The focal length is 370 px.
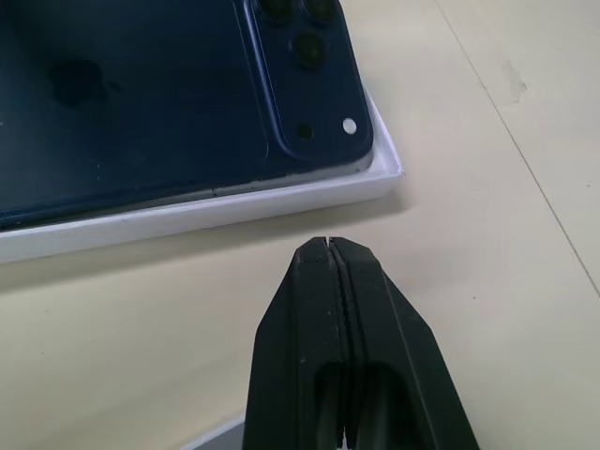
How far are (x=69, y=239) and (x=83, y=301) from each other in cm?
2.0

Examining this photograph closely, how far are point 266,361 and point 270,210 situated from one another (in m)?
0.09

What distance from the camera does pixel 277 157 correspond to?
0.14 metres

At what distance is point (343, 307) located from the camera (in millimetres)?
69

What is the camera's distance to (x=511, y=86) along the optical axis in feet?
0.75

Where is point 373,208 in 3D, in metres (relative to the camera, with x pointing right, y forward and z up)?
(0.034, 0.160, 0.007)

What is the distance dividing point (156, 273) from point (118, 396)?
0.04 meters

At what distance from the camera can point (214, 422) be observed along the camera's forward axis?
0.361ft

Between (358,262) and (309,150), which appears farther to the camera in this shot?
(309,150)

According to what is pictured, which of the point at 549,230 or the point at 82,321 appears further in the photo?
the point at 549,230

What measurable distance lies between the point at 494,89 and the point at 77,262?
9.31 inches

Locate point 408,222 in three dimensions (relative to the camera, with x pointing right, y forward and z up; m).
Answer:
(0.049, 0.162, 0.001)

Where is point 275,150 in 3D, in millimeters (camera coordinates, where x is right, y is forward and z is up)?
(-7, 136, 27)

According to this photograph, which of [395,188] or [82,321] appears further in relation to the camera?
[395,188]

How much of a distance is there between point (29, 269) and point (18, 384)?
1.33 inches

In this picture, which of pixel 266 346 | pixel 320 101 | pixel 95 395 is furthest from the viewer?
pixel 320 101

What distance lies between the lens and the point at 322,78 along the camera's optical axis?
0.486 ft

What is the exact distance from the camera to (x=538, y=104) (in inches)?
8.97

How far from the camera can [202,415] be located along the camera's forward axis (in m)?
0.11

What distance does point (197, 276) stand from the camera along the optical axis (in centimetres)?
12.8

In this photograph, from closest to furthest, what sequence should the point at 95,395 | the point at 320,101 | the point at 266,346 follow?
1. the point at 266,346
2. the point at 95,395
3. the point at 320,101

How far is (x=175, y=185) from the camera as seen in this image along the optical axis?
0.12 meters

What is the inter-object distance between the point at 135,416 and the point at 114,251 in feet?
0.17
